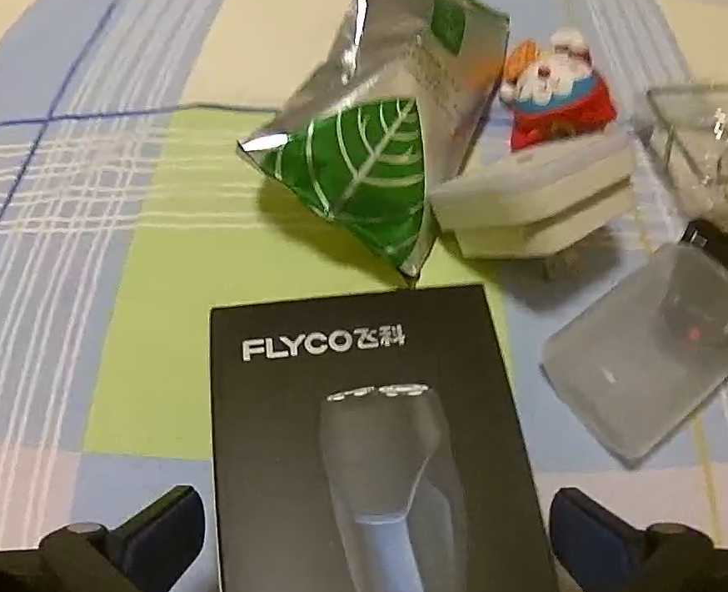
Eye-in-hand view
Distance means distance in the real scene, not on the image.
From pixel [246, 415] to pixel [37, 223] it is 16.7 cm.
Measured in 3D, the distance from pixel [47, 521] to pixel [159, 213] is 13.3 cm.
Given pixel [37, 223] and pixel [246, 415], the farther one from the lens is pixel [37, 223].
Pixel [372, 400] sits 14.8 cm from the camera.
